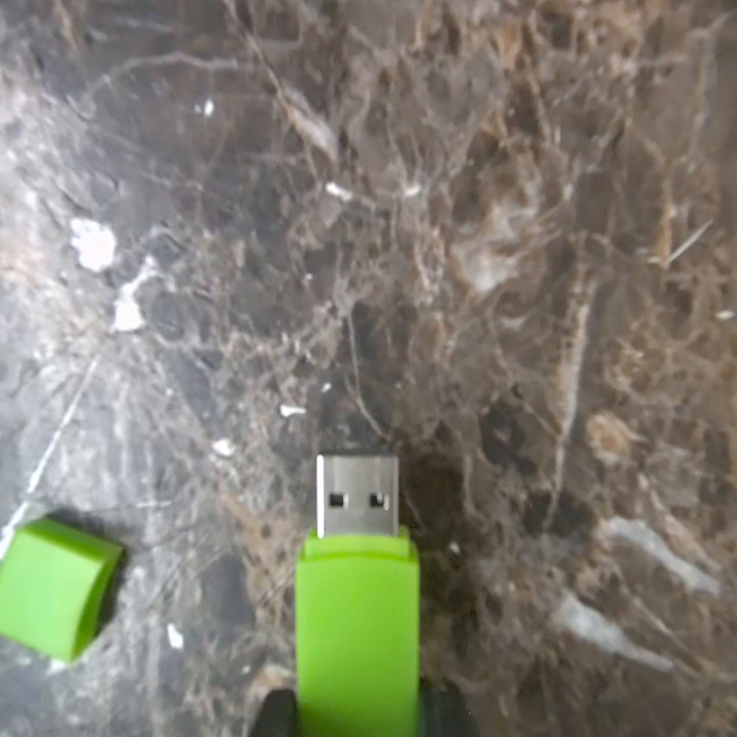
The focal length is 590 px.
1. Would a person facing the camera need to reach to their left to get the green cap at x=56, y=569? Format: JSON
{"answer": "no"}
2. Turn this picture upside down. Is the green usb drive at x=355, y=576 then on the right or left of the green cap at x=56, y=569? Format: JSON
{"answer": "left"}
